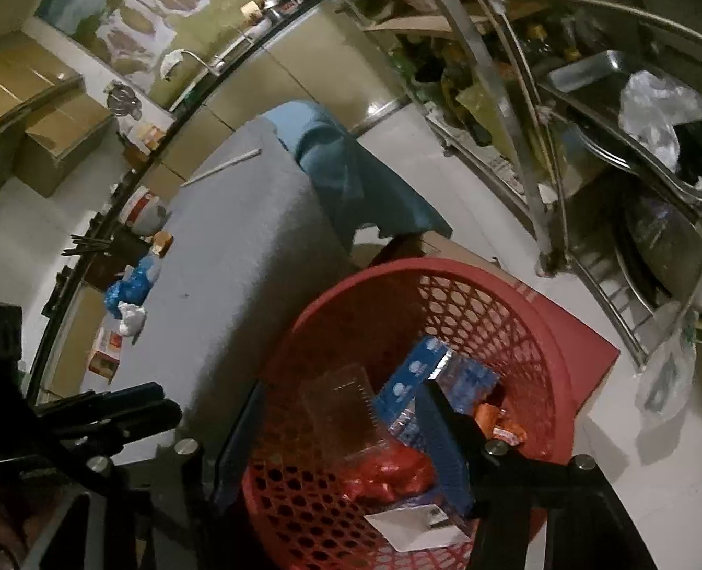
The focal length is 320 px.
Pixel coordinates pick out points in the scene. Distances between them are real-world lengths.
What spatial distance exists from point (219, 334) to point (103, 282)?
3.447ft

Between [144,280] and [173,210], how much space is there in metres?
0.323

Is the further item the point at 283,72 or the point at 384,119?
the point at 384,119

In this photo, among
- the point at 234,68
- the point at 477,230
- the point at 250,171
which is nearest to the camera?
the point at 250,171

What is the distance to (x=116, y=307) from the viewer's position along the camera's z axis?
17.64 inches

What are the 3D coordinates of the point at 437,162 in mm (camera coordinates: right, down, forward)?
(336, -473, 1143)

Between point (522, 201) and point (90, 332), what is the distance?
129.0cm

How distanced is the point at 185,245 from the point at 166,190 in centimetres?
139.4

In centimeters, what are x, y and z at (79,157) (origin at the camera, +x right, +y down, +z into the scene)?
(-175.8, -87.5, 140.5)

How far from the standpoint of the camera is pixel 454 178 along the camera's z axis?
1.046m

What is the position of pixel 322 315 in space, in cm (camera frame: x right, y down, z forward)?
(-2.4, 2.5, 25.9)

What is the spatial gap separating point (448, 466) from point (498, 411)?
16.8 centimetres

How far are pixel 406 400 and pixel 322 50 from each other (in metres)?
1.597

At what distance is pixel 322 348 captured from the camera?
0.269 m

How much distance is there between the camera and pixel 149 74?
4.933 ft

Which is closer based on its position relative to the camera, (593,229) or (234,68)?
(593,229)

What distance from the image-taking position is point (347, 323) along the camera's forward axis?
0.873 feet

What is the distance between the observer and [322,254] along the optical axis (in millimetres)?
282

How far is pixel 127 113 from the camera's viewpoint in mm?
1627

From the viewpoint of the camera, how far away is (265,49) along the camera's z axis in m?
1.191

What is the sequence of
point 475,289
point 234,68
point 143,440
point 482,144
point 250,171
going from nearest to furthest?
point 475,289
point 143,440
point 250,171
point 482,144
point 234,68

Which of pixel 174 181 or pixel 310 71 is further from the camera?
pixel 174 181

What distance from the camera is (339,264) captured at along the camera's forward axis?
29.4cm
